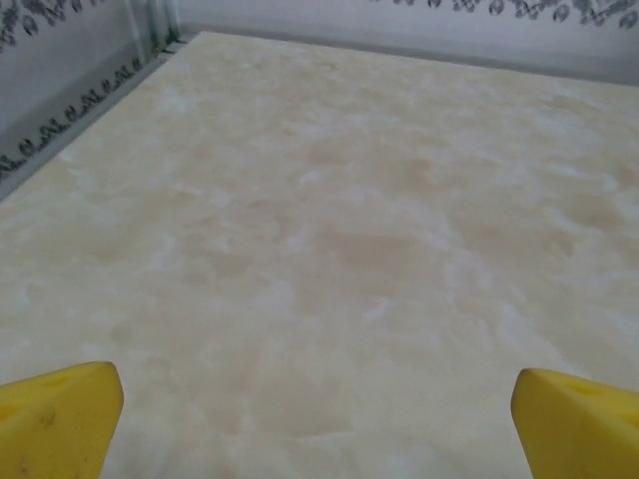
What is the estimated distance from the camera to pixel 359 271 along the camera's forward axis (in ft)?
0.677

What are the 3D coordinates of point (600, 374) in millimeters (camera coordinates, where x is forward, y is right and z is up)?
(171, 126, -58)

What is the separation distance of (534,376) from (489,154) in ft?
0.763

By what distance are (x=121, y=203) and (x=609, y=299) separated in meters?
0.276

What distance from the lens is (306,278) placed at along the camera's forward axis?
0.202m

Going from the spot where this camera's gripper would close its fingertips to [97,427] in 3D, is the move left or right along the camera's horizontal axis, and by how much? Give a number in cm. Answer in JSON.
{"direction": "left", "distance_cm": 4.8}

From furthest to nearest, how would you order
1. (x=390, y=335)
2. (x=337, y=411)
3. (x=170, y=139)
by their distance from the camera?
(x=170, y=139) → (x=390, y=335) → (x=337, y=411)

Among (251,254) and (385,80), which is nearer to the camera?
(251,254)

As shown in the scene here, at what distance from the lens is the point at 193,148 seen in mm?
278

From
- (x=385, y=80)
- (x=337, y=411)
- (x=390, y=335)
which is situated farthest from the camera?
(x=385, y=80)

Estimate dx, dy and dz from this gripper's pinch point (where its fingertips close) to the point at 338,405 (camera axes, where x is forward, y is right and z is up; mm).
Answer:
(65, 10, -32)

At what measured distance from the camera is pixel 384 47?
16.92 inches

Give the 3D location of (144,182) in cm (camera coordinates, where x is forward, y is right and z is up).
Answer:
(25.2, -10.8, 3.9)

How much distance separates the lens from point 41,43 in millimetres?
329

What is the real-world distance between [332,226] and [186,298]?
9.0cm

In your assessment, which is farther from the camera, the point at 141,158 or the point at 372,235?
the point at 141,158

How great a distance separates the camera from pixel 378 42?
0.428 m

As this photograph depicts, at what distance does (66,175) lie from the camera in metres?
0.255

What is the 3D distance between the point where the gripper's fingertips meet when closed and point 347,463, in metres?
0.071

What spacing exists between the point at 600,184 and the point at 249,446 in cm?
27.4

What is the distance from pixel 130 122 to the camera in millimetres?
300

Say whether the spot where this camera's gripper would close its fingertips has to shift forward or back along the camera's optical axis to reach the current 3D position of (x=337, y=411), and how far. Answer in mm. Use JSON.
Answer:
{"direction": "forward", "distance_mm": 64}

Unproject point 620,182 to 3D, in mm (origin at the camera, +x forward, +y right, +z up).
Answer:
(265, 210, 42)

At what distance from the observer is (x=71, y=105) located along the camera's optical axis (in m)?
0.370

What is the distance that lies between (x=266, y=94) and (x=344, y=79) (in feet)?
0.251

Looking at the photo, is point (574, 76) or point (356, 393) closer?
point (356, 393)

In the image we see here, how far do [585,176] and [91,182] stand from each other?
13.06 inches
